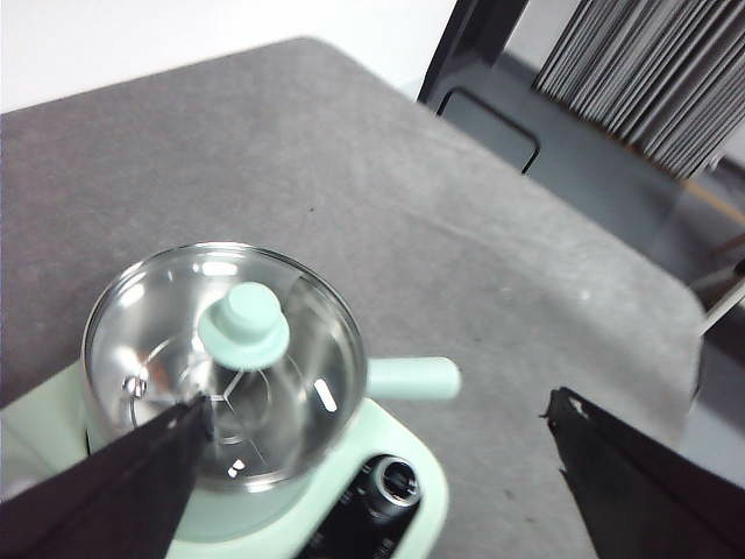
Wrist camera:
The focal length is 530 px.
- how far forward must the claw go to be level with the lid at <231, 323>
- Approx. 0.14 m.
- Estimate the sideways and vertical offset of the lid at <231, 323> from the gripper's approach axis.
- 0.08 m to the left, 0.05 m down.
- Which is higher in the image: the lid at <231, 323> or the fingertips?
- The lid at <231, 323>.
